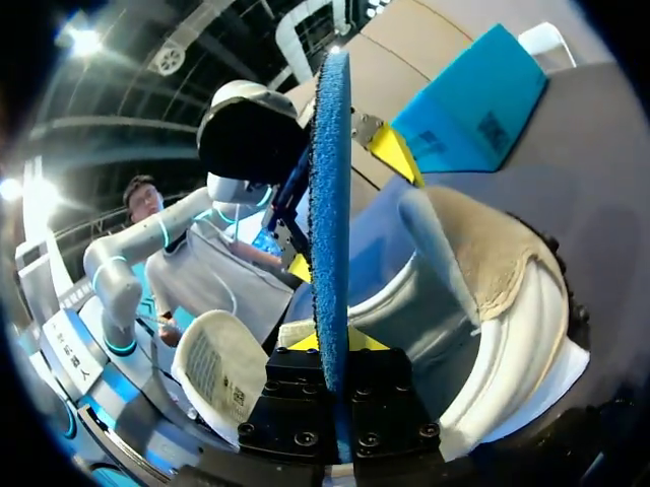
(1) Is it the point at (200, 128) or the point at (179, 156) that's closer to the camera?
Solution: That's the point at (200, 128).
(2) Along the viewing direction, how far away is the point at (295, 72)?
Solution: The point at (295, 72) sits about 399.0 cm away.
(3) camera distance: the point at (305, 128) less than the point at (196, 106)? Answer yes or no.
Solution: yes
(4) Range to the point at (462, 376)?
Solution: Approximately 11.1 cm.
(5) Any idea how far the point at (179, 156) is from the point at (462, 376)?
Solution: Straight line: 576.8 cm.
(6) camera to the point at (504, 163) distance pls
Solution: Around 20.4 cm.
